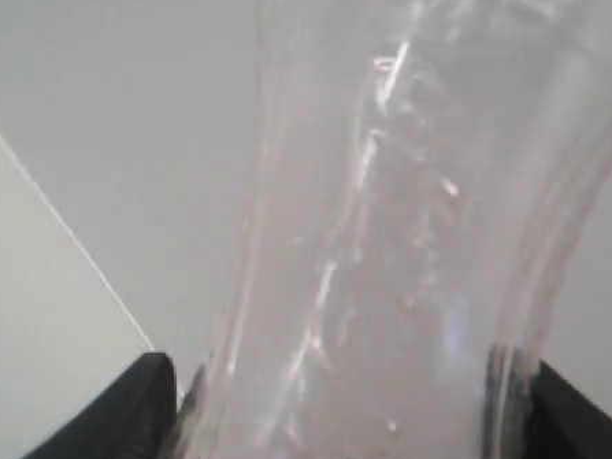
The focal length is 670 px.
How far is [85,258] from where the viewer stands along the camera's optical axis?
0.78m

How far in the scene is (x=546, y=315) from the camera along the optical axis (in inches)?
18.23

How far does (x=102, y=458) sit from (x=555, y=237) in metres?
0.39

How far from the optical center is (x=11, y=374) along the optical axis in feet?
2.26

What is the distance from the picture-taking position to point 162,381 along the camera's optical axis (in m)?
0.11

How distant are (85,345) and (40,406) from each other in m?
0.08

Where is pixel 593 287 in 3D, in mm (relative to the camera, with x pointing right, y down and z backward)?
(194, 39, -449)

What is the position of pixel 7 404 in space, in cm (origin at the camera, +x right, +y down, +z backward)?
(-29.0, 17.1, -68.2)

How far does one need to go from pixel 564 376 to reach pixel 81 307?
51.0 cm

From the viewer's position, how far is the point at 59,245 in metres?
0.75

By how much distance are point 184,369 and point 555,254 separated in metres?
0.51

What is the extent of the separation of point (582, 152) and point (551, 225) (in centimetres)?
5.2

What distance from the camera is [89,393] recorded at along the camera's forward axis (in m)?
0.75

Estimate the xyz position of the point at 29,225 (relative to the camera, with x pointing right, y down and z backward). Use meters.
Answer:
(-0.288, -0.005, -0.725)

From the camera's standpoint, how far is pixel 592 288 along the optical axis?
450mm

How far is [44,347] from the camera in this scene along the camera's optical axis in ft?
2.37

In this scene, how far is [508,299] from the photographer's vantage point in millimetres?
431

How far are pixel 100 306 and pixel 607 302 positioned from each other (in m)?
0.55
